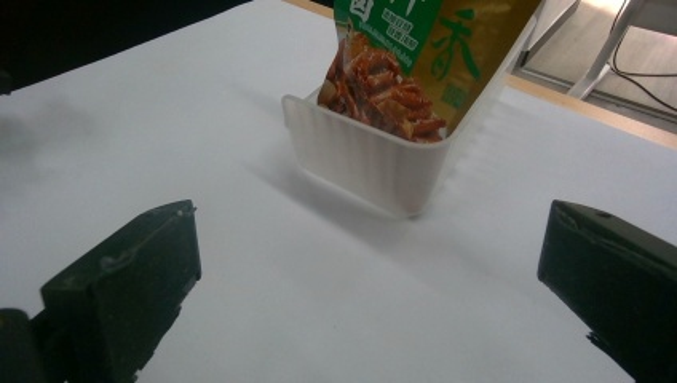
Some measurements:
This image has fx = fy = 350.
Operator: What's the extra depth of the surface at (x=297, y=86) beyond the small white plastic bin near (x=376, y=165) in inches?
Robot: 6.9
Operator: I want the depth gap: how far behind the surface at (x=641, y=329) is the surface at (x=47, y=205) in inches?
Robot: 9.8
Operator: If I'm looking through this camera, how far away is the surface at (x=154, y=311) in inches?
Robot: 2.7
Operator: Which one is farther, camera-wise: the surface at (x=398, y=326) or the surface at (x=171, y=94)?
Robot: surface at (x=171, y=94)
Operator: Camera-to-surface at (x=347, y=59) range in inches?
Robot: 11.6
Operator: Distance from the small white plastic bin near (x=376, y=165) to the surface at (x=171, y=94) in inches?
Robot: 11.9
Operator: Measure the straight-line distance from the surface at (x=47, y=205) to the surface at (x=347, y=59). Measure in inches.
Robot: 11.8
